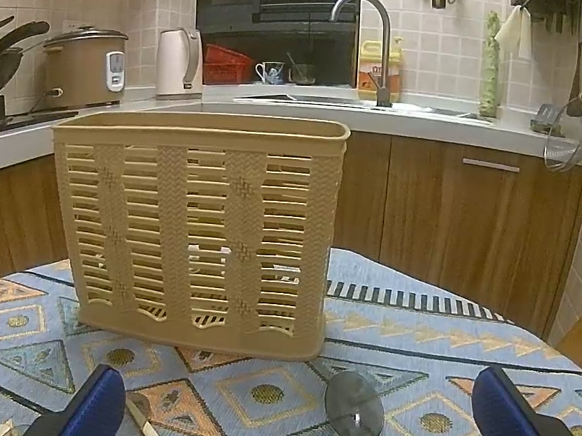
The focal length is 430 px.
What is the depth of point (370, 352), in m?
0.299
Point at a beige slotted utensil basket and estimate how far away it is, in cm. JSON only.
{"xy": [203, 228], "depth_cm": 24.9}
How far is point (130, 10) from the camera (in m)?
1.393
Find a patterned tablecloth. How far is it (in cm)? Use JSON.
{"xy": [444, 347], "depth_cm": 30.7}
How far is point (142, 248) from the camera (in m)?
0.259
